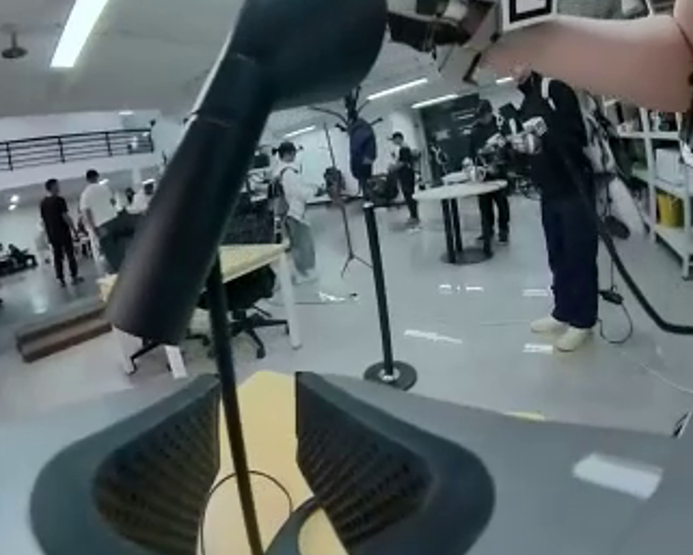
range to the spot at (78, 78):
236.1 centimetres
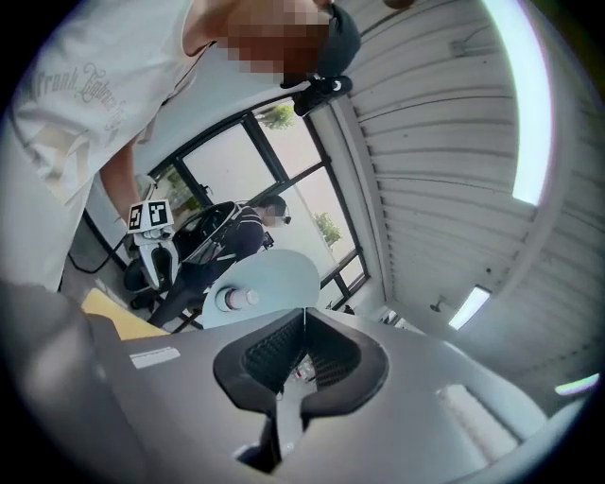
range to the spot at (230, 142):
123.7 centimetres
